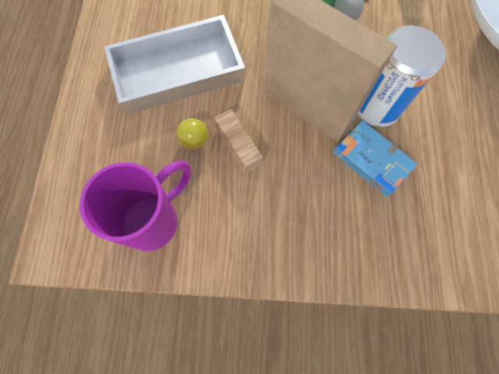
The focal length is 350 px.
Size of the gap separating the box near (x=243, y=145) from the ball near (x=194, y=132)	1.4 cm
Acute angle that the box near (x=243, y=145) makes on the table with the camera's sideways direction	59 degrees
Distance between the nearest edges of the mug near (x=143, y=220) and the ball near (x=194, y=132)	4.4 cm
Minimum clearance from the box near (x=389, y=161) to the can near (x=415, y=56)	0.8 cm
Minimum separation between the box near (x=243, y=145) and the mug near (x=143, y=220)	6.4 cm
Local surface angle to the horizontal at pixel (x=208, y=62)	0 degrees
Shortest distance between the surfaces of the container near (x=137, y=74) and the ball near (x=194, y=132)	4.9 cm
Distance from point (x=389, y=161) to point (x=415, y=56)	13.1 cm
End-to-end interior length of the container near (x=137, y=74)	16.2 cm
